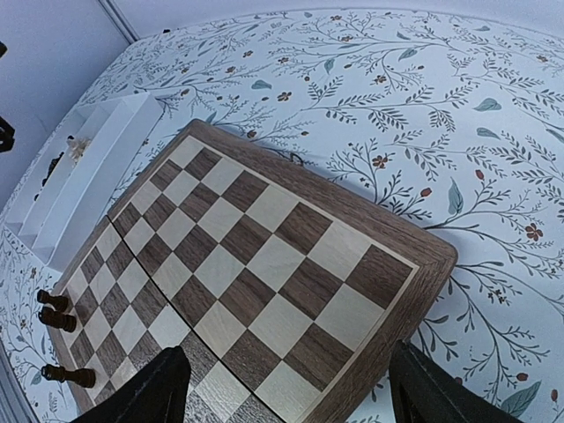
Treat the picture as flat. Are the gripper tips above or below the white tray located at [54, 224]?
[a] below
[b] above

[a]

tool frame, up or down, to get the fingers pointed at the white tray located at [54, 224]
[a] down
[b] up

[a]

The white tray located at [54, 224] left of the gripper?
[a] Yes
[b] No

[a]

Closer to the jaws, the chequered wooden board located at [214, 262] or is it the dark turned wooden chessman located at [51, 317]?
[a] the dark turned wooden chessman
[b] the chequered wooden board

[b]

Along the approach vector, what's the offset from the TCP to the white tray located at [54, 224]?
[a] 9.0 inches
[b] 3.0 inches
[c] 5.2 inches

[a]

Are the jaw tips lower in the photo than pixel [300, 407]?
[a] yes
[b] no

[b]

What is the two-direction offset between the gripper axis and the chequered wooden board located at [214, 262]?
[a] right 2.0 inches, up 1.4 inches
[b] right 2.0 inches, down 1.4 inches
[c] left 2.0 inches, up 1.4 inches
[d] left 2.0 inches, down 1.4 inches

[d]

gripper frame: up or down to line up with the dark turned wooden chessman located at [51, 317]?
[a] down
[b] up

[a]

